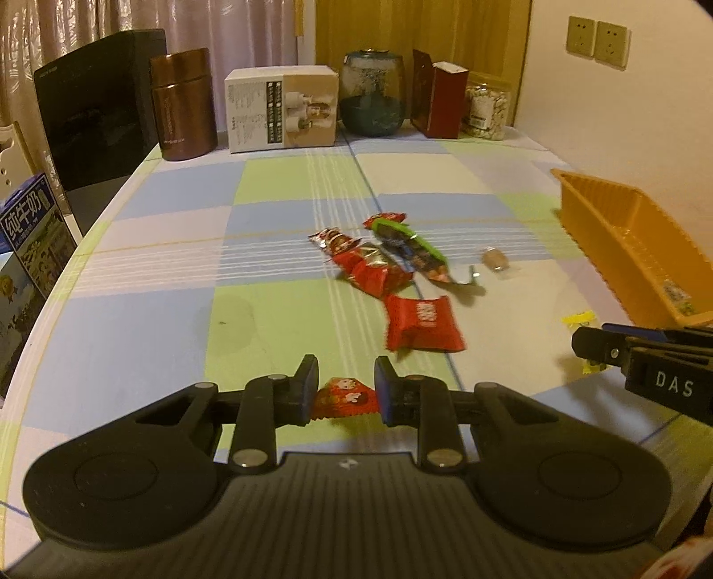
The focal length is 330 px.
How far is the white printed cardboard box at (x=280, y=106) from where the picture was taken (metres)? 0.471 metres
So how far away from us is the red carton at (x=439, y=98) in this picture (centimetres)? 52.2 centimetres
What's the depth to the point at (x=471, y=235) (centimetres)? 34.5 centimetres
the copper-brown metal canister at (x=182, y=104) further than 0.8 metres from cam no
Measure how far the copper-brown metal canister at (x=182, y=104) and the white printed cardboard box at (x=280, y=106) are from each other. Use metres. 0.165 metres
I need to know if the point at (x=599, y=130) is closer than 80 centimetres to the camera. yes
